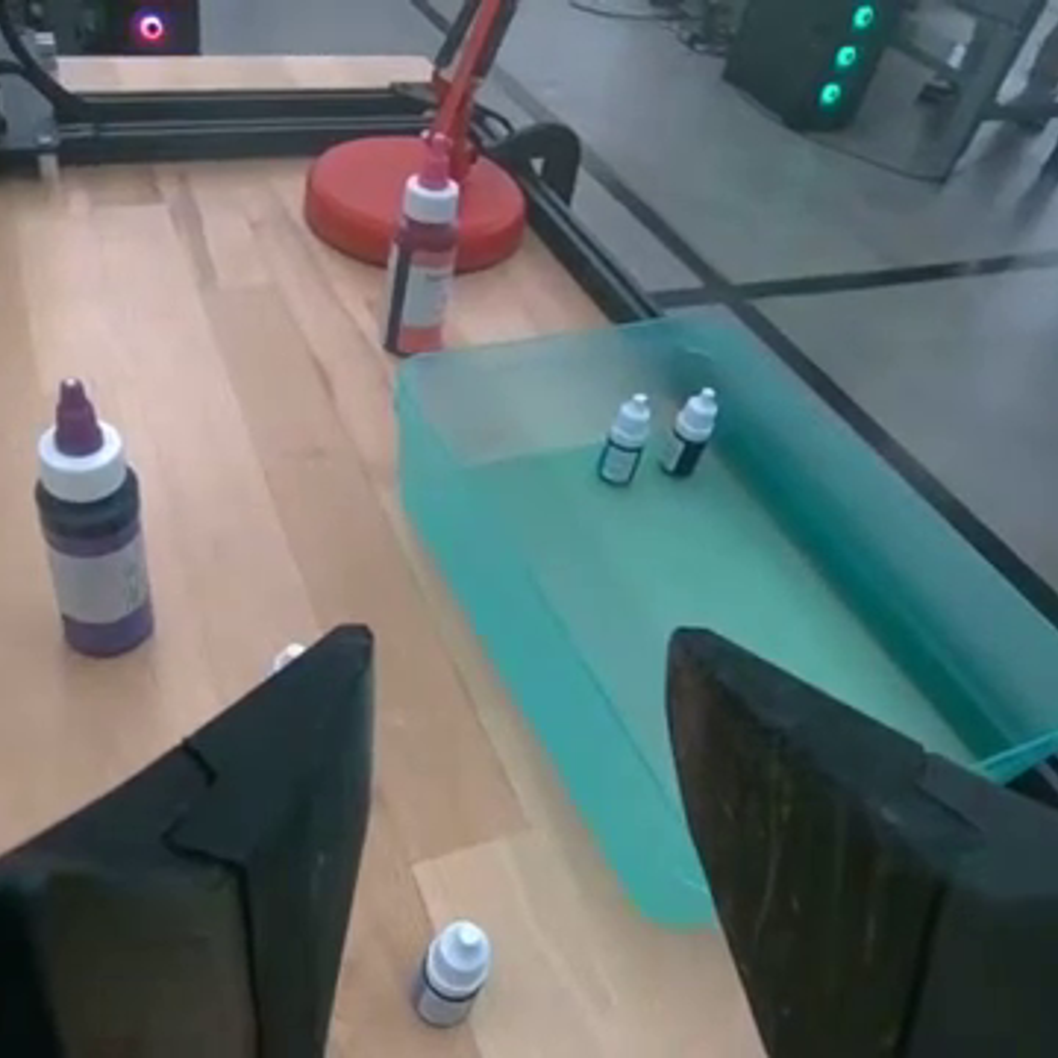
If this picture were rotated 180 degrees, would the purple bottle at pixel (86,480) end up to the left or right of the pink bottle at pixel (418,280)?
Answer: right
If a tracker's offset is estimated x minus true x (rightward positive), and it put the estimate on the purple bottle at pixel (86,480) when the truth was the pink bottle at pixel (418,280), is the offset positive or negative?
Answer: negative
With view-space z negative in front of the camera, would the pink bottle at pixel (418,280) or the purple bottle at pixel (86,480) have a z of greater magnitude? Answer the purple bottle at pixel (86,480) or the pink bottle at pixel (418,280).
Answer: the pink bottle
Suppose the pink bottle at pixel (418,280) were placed in the purple bottle at pixel (86,480)'s spot. Would it appear smaller in the camera image than it does now?
Answer: no
Zoomed in at the bottom of this image and scrolling up, which of the purple bottle at pixel (86,480) or the pink bottle at pixel (418,280) comes into view first?
Answer: the purple bottle
